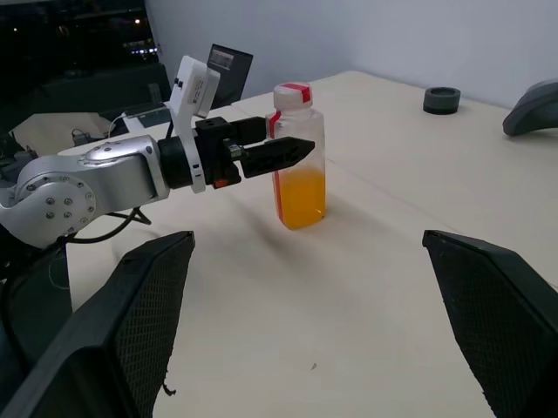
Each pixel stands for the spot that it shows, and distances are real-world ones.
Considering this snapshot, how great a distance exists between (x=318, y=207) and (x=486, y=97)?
1.598ft

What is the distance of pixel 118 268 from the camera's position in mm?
73

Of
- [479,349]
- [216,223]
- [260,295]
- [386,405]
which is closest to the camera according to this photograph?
[479,349]

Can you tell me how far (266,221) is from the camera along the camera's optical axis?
419mm

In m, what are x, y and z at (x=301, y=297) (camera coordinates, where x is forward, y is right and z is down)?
(0.320, 0.025, 0.083)

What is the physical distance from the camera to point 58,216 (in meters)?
0.268

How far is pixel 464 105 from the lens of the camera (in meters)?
0.659

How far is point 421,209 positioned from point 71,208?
1.198 feet

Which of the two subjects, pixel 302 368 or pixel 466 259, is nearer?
pixel 466 259

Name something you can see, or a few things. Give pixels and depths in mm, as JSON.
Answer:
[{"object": "orange drink", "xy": [301, 196], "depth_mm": 382}]

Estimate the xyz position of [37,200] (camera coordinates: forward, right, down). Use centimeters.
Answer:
(25.7, -17.9, -0.6)

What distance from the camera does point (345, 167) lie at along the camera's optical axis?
506 millimetres

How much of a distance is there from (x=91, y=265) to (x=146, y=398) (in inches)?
14.30

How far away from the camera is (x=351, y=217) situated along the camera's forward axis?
41.1 cm

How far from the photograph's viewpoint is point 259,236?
0.397m

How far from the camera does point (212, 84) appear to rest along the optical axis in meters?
0.269

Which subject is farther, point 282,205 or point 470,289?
point 282,205

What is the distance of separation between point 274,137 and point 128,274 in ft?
0.926
